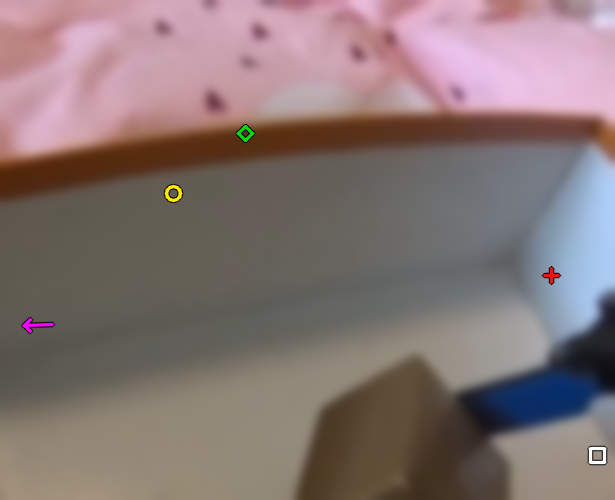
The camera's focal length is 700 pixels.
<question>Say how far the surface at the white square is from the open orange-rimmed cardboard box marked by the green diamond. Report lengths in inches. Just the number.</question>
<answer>9.5</answer>
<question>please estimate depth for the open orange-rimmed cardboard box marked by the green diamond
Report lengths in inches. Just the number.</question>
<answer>9.4</answer>
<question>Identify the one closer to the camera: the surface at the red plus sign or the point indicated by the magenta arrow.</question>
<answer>point indicated by the magenta arrow</answer>
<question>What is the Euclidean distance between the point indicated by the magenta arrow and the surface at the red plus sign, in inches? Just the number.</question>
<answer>10.6</answer>
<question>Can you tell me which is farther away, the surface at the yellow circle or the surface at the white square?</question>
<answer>surface at the white square</answer>
